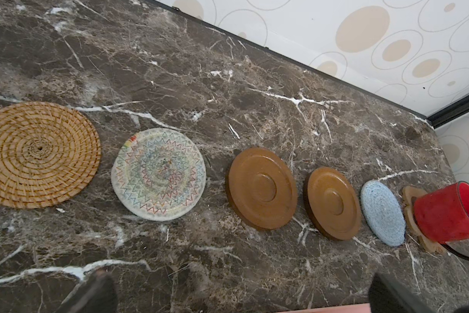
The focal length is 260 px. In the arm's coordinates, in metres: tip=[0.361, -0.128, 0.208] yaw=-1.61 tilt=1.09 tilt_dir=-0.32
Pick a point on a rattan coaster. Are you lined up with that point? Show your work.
Rattan coaster: at (33, 147)
Spot straight below the gripper: (143, 308)
Gap right in the picture: about -0.129 m
Gap up in the picture: about 0.127 m
Picture right, in the arm's axes = (cos(yaw), sin(yaw)) = (cos(-1.61), sin(-1.61)) = (-0.039, -0.999)
Picture up, in the arm's axes = (-sin(yaw), cos(yaw)) = (0.999, -0.039)
Move = gap right * picture right + gap up * picture up = -0.129 * (-0.039, -0.999) + 0.127 * (0.999, -0.039) = (0.132, 0.124) m
New position = tip + move = (0.361, -0.128) + (0.132, 0.124) = (0.493, -0.004) m
Distance to move = sqrt(0.132^2 + 0.124^2) = 0.181 m
Lined up (within 0.02 m)? 0.181 >= 0.02, so no
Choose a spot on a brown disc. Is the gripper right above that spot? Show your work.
Brown disc: at (260, 182)
Spot straight below the gripper: (143, 308)
Gap right in the picture: about 0.129 m
Gap up in the picture: about 0.141 m
Picture right, in the arm's axes = (cos(yaw), sin(yaw)) = (cos(-1.61), sin(-1.61)) = (-0.039, -0.999)
Picture up, in the arm's axes = (-sin(yaw), cos(yaw)) = (0.999, -0.039)
Move = gap right * picture right + gap up * picture up = 0.129 * (-0.039, -0.999) + 0.141 * (0.999, -0.039) = (0.136, -0.134) m
New position = tip + move = (0.361, -0.128) + (0.136, -0.134) = (0.497, -0.262) m
Distance to move = sqrt(0.136^2 + (-0.134)^2) = 0.191 m
Lined up (within 0.02 m)? 0.191 >= 0.02, so no
